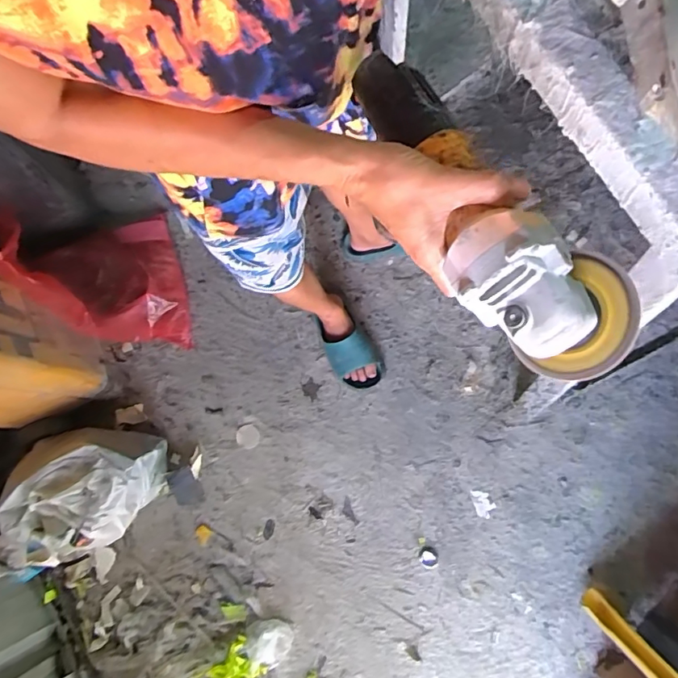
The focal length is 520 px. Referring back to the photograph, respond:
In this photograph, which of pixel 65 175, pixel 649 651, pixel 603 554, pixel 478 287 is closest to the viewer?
pixel 478 287

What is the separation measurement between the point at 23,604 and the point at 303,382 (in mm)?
723

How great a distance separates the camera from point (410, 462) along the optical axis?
1180 millimetres

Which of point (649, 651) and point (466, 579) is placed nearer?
point (649, 651)

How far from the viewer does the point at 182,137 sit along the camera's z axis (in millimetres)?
360

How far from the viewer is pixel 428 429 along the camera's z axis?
1200mm

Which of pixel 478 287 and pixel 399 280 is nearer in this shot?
pixel 478 287

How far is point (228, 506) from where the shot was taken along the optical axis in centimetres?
117.0

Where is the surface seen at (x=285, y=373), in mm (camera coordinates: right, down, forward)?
(-129, 83, 1253)

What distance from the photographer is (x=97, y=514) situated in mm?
1009

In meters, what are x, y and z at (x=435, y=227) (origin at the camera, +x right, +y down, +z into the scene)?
(0.068, -0.079, 0.369)

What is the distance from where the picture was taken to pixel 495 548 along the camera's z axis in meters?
1.120

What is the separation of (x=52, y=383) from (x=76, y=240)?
13.67 inches

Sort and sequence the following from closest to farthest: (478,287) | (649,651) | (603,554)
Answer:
1. (478,287)
2. (649,651)
3. (603,554)

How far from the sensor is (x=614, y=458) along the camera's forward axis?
114.3cm

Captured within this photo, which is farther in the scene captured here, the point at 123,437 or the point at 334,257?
the point at 334,257

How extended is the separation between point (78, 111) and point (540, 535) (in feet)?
3.753

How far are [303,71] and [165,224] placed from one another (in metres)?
1.113

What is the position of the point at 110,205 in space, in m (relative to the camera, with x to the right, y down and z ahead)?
(-0.593, -0.346, 1.354)

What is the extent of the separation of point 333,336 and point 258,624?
2.109 feet

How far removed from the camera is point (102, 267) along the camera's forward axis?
120.7 cm

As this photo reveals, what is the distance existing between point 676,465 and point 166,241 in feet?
4.296

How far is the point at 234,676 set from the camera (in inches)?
41.62
